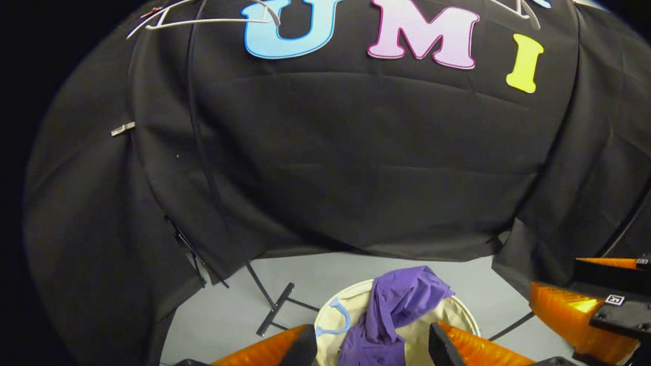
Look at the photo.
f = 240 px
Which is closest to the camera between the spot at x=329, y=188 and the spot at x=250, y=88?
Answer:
the spot at x=250, y=88
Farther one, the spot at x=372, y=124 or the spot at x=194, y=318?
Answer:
the spot at x=194, y=318
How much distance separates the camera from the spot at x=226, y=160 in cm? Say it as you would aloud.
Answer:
eighty-two centimetres
